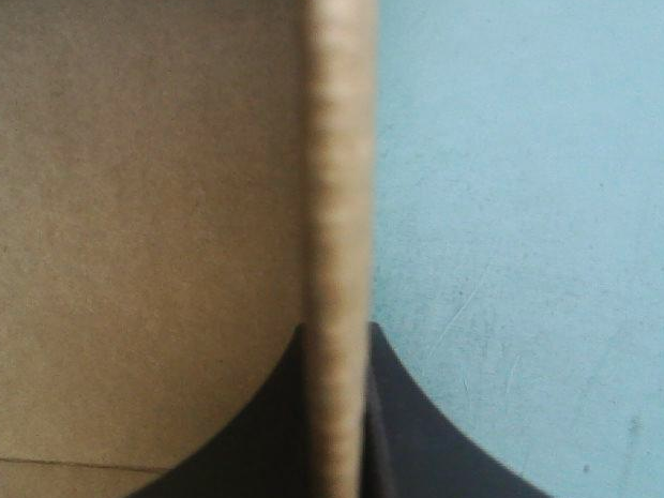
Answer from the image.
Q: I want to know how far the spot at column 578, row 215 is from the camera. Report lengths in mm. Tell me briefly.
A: Its depth is about 342 mm.
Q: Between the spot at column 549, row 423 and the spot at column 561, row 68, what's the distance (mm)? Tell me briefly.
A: Approximately 237 mm.
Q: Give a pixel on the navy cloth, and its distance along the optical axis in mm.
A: I'd need a view that shows the navy cloth, and this one doesn't.
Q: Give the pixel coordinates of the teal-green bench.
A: column 527, row 206
